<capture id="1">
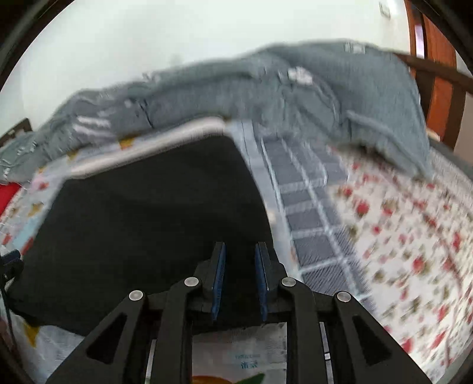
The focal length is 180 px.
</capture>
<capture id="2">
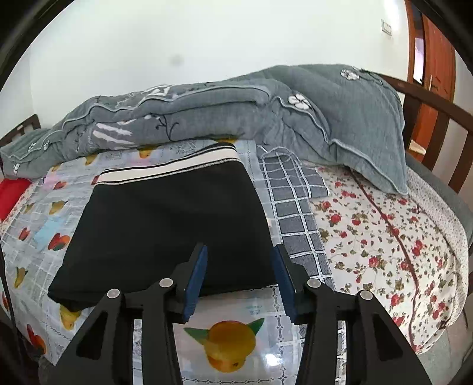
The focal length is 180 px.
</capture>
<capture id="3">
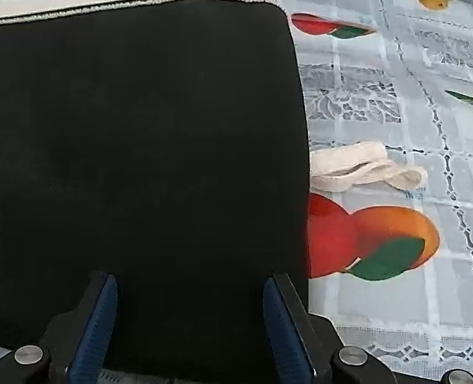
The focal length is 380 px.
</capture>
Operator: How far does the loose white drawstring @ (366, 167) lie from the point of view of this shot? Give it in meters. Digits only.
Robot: 0.183
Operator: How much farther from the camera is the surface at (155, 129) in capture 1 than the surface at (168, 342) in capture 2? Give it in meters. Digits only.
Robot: 0.347
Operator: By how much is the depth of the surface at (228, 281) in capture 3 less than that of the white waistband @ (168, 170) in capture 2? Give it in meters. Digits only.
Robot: 0.170
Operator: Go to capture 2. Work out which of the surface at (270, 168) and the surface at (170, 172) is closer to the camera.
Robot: surface at (170, 172)
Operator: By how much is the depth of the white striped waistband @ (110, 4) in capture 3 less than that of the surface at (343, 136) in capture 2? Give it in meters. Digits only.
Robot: 0.145
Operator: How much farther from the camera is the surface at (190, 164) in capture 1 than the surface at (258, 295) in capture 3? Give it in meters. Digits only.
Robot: 0.061
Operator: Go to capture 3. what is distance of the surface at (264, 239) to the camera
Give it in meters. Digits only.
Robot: 0.129
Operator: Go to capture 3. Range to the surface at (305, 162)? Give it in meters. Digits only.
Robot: 0.147
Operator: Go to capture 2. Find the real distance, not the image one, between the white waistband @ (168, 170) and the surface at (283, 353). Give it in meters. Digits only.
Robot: 0.310
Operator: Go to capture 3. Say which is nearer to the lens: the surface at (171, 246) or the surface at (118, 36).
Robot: surface at (171, 246)
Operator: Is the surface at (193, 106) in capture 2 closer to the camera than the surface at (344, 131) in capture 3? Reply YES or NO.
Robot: NO
